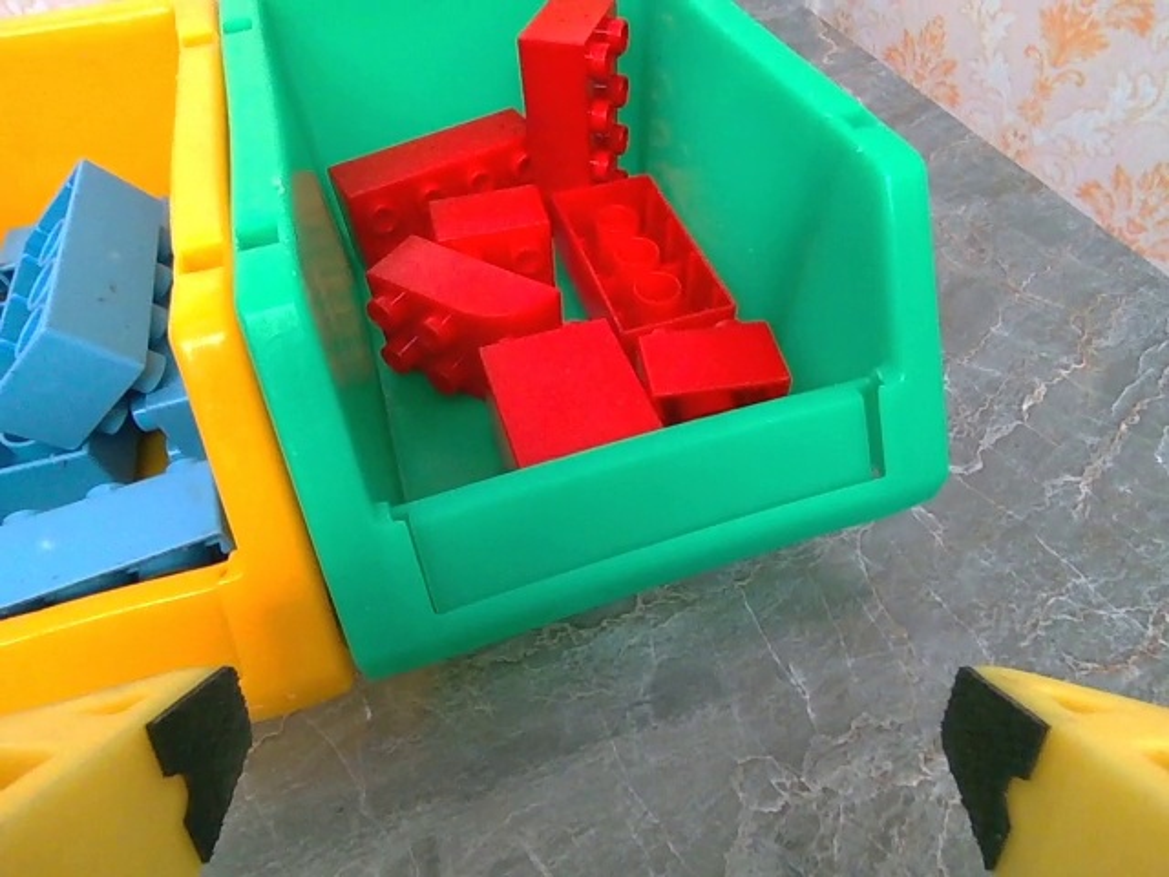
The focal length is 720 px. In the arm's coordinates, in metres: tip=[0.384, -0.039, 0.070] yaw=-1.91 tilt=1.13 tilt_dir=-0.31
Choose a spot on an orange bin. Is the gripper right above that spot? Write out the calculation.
Orange bin: pixel (274, 622)
Where the gripper would land: (611, 799)
Offset right in the picture ≈ -0.053 m
Offset up in the picture ≈ 0.018 m
Picture right, in the arm's axes = (cos(yaw), sin(yaw)) = (cos(-1.91), sin(-1.91)) = (-0.333, -0.943)
Picture up, in the arm's axes = (-sin(yaw), cos(yaw)) = (0.943, -0.333)
Move = offset right × picture right + offset up × picture up = -0.053 × (-0.333, -0.943) + 0.018 × (0.943, -0.333) = (0.035, 0.044) m
New position = tip + move = (0.384, -0.039) + (0.035, 0.044) = (0.419, 0.005) m
Length of the move = √(0.035² + 0.044²) = 0.056 m
Lined up (within 0.02 m)? 0.056 ≥ 0.02, so no
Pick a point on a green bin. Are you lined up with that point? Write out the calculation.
Green bin: pixel (640, 521)
Where the gripper would land: (611, 799)
Offset right in the picture ≈ 0.008 m
Offset up in the picture ≈ 0.039 m
Picture right, in the arm's axes = (cos(yaw), sin(yaw)) = (cos(-1.91), sin(-1.91)) = (-0.333, -0.943)
Picture up, in the arm's axes = (-sin(yaw), cos(yaw)) = (0.943, -0.333)
Move = offset right × picture right + offset up × picture up = 0.008 × (-0.333, -0.943) + 0.039 × (0.943, -0.333) = (0.034, -0.021) m
New position = tip + move = (0.384, -0.039) + (0.034, -0.021) = (0.418, -0.060) m
Length of the move = √(0.034² + (-0.021)²) = 0.040 m
Lined up (within 0.02 m)? 0.040 ≥ 0.02, so no
